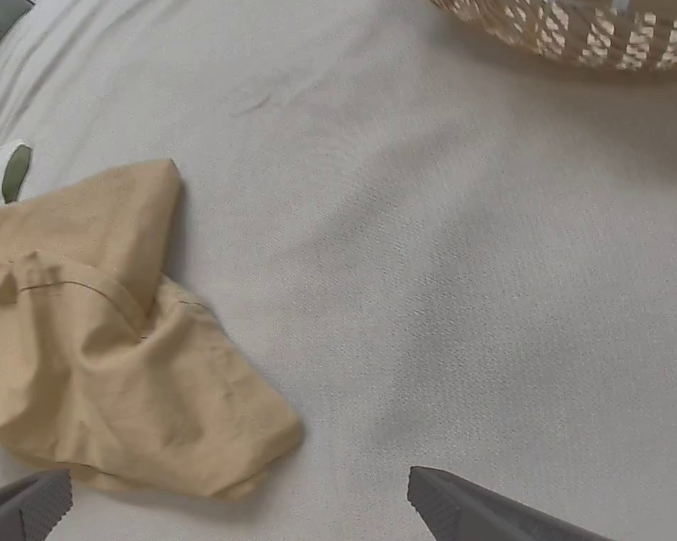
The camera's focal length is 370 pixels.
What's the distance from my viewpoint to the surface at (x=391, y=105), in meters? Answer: 0.22 m.
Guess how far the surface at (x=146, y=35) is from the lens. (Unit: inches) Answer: 14 in.
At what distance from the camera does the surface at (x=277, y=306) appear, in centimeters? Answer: 21 cm.
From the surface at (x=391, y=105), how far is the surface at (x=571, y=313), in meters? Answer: 0.15 m.
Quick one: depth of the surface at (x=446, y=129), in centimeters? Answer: 20 cm.
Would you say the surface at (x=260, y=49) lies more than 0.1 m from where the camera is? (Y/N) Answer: Y.
